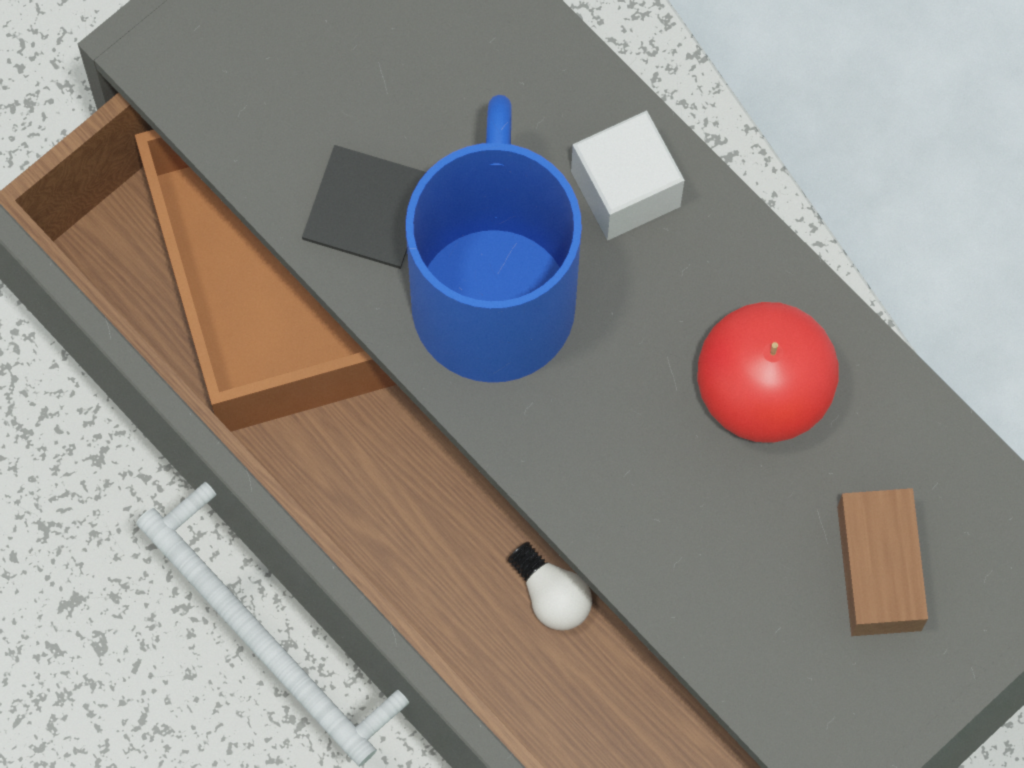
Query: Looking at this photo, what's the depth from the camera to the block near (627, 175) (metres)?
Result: Approx. 1.46 meters.
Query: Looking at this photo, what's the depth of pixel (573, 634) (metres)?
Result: Approx. 1.55 meters.
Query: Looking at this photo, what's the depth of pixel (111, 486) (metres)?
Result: Approx. 1.70 meters.
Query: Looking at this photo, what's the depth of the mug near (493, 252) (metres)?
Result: Approx. 1.49 meters.
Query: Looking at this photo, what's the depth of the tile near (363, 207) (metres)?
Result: Approx. 1.49 meters.
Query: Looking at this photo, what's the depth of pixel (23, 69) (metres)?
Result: Approx. 1.77 meters.
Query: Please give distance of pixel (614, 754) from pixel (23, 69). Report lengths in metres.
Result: Approx. 0.50 meters.
